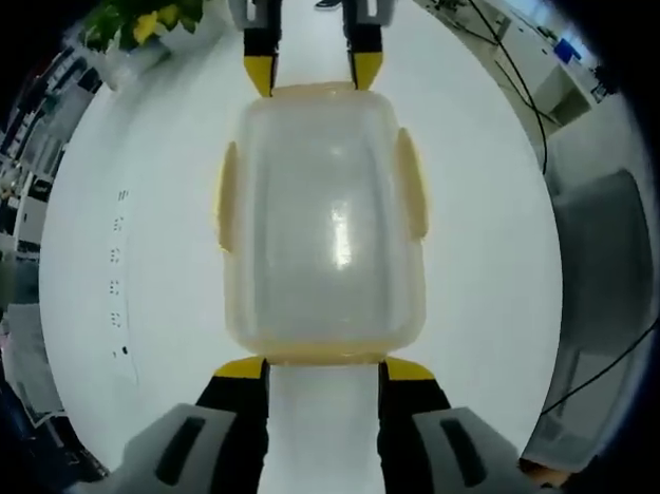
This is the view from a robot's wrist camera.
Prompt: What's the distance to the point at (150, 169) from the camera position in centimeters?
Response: 21.3 cm

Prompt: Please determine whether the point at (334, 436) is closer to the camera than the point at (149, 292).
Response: Yes

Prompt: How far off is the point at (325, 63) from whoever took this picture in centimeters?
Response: 22.9 cm

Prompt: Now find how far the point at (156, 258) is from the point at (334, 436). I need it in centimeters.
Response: 26.2 cm

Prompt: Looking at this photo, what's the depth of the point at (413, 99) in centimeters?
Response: 21.4 cm

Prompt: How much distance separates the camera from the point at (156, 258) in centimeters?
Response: 19.2 cm

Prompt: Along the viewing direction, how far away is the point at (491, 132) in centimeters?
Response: 20.5 cm

